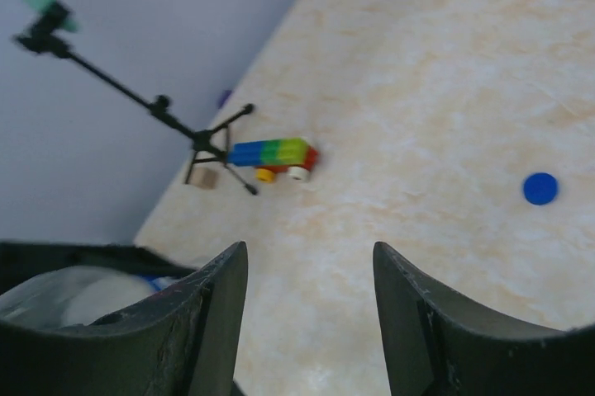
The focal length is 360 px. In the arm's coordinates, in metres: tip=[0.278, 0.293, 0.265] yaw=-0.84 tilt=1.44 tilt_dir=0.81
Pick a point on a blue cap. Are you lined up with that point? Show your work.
Blue cap: pixel (540, 187)
Going straight down, the gripper lands at: (449, 343)
Error right in the picture: about 0.113 m
Error up in the picture: about 0.126 m
Picture right, in the arm's axes = (cos(yaw), sin(yaw)) = (cos(-0.84), sin(-0.84)) = (0.667, -0.745)
Picture up, in the arm's axes = (-sin(yaw), cos(yaw)) = (0.745, 0.667)
Move = error right * picture right + error up * picture up = 0.113 * (0.667, -0.745) + 0.126 * (0.745, 0.667) = (0.169, 0.000) m
Goal = tip + move = (0.278, 0.293) + (0.169, 0.000) = (0.447, 0.293) m
Distance to move = sqrt(0.169^2 + 0.000^2) = 0.169 m
Lined up (within 0.02 m)? 0.169 >= 0.02, so no
